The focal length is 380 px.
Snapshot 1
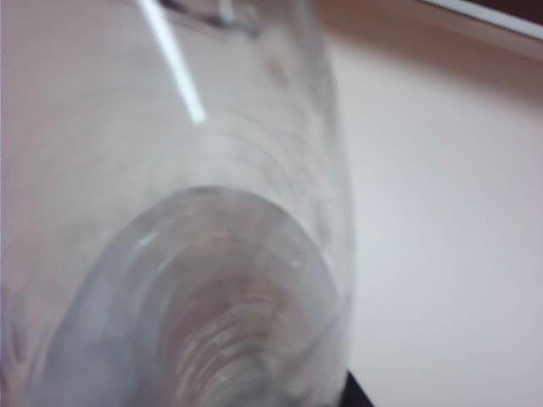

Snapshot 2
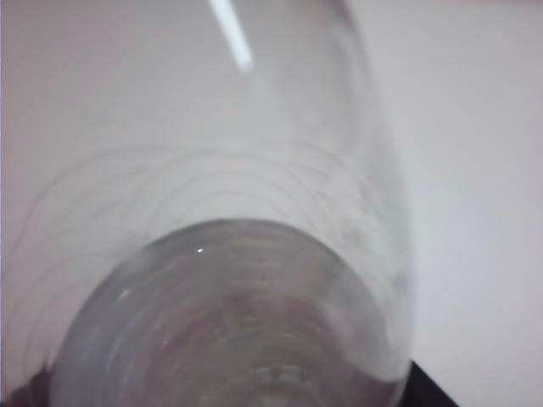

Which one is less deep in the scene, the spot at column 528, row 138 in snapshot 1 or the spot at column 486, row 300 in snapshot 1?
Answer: the spot at column 486, row 300 in snapshot 1
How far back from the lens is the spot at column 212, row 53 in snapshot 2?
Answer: 33.5 cm
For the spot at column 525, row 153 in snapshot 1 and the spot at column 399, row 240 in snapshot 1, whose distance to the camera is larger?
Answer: the spot at column 525, row 153 in snapshot 1
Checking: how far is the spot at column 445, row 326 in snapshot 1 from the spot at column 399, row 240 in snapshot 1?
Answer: 6.8 cm
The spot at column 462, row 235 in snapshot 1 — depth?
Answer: 31.0 cm
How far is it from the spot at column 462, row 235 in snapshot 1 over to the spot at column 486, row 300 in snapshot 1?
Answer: 5.2 cm
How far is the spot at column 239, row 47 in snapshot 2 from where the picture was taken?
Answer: 33.9 cm
